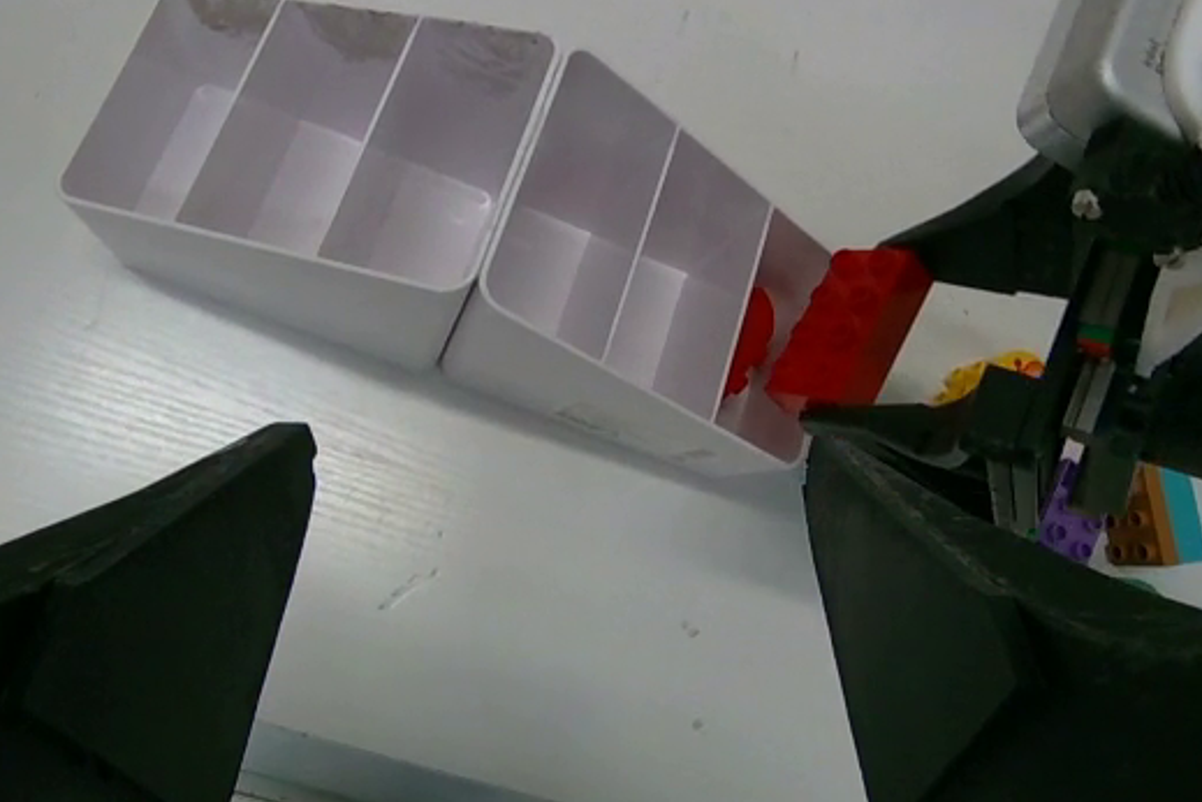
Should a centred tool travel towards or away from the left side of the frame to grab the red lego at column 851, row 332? away from
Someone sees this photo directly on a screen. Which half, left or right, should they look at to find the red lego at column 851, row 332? right
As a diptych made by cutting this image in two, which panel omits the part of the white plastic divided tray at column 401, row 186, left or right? right
